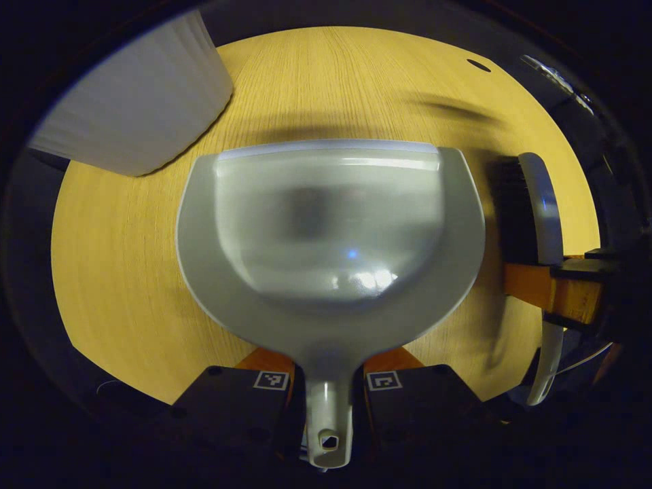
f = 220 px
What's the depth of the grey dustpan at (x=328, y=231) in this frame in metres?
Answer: 0.150 m
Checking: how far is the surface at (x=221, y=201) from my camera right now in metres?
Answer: 0.151 m
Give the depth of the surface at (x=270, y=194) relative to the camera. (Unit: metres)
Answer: 0.151 m
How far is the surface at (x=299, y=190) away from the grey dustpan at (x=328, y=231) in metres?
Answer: 0.040 m
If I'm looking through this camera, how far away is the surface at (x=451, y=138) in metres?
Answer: 0.156 m
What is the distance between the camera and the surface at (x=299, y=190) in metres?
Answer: 0.151 m
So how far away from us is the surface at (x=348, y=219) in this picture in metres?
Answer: 0.150 m
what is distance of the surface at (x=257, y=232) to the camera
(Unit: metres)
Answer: 0.150 m
